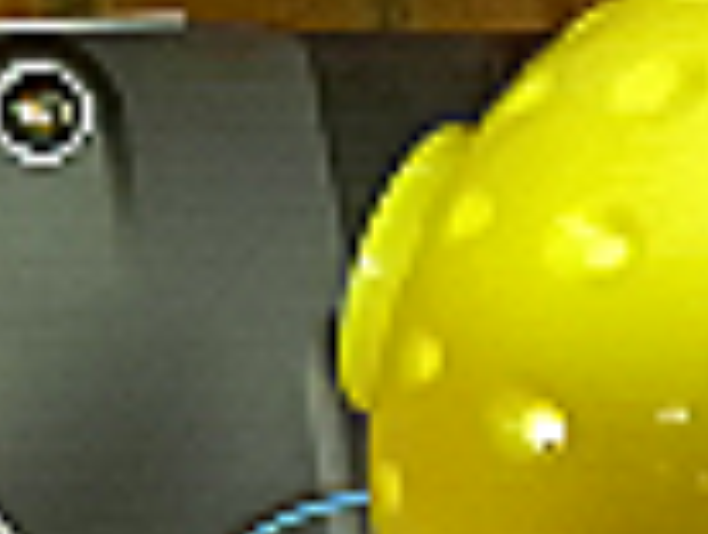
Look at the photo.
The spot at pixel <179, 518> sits 489 mm from the camera.
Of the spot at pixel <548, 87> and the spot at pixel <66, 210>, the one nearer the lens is the spot at pixel <548, 87>.
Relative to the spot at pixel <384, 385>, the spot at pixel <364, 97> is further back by 465 mm.
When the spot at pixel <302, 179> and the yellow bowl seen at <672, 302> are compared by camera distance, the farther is the spot at pixel <302, 179>.
